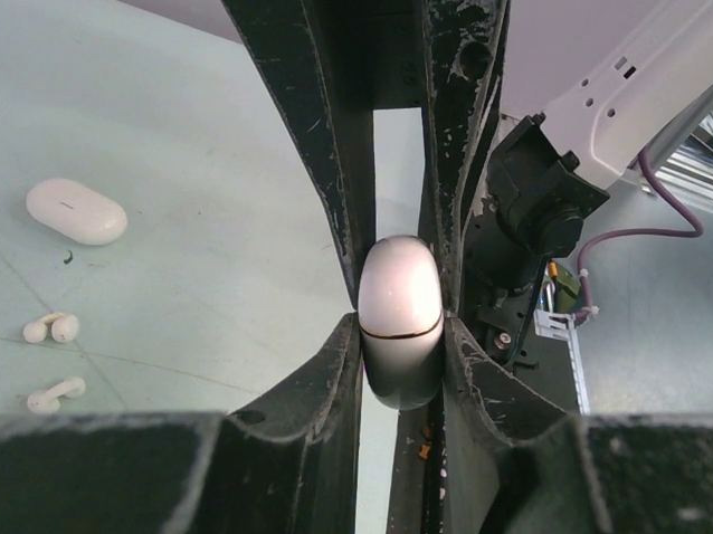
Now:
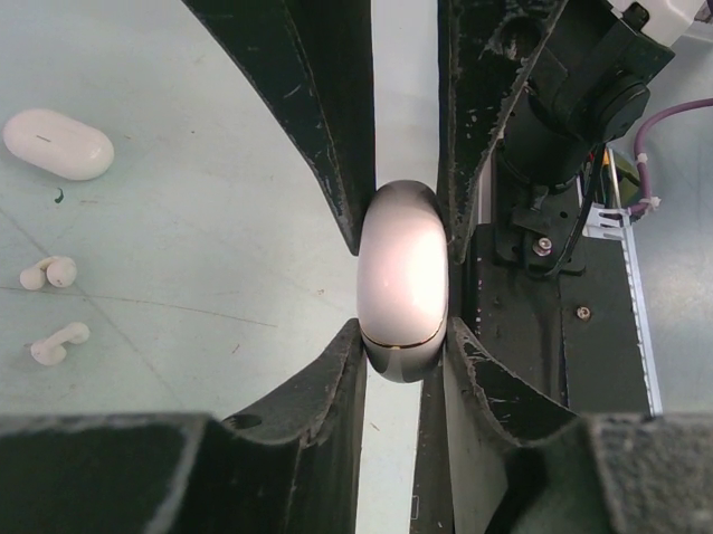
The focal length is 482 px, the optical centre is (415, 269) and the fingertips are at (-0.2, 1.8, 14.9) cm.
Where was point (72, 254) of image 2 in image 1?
[75, 312]
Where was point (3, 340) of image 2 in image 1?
out of view
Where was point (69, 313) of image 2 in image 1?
[66, 367]
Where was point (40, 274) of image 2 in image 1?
[44, 328]
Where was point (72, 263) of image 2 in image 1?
[76, 320]
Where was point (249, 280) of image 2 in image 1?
[241, 350]
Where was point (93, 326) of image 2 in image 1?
[88, 382]
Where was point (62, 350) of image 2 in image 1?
[56, 402]
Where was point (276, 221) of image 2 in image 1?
[269, 299]
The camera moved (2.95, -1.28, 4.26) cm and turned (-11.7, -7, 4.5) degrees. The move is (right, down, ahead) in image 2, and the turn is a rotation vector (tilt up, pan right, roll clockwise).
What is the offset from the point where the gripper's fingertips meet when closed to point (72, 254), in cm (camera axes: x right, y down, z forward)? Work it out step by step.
Same point in image 1: (75, 312)
Lens distortion: small
Without the rotation = (75, 312) rotated by (11.7, 7, -4.5) degrees = (158, 236)
Shift in x = 158 − 72 = 86 px
Pixels from centre = 158 − 415 = -257 px
Depth = (focal length × move right − pixels from centre × move ahead) ÷ shift = (482 × 2.95 − (-257) × 4.26) ÷ 86 = (1421.9 − (-1094.82)) ÷ 86 = 2516.72 ÷ 86 = 29.3 cm
Right of the camera ≈ -21.2 cm
Down from the camera ≈ -0.9 cm
Offset = (right, down, depth) − fingertips = (-21.2, -0.9, 29.3) − (-0.2, 1.8, 14.9) = (-21.0, -2.7, 14.4) cm
Is that point where the fingertips would close? no
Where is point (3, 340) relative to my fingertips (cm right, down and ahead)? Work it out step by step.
Same point in image 1: out of view, so can't triangulate
Depth by eye ≈ 26.5 cm
Right of the camera ≈ -23.0 cm
Down from the camera ≈ 4.0 cm
Offset = (right, down, depth) − fingertips = (-23.0, 4.0, 26.5) − (-0.2, 1.8, 14.9) = (-22.8, 2.2, 11.6) cm
Is that point where the fingertips would close? no
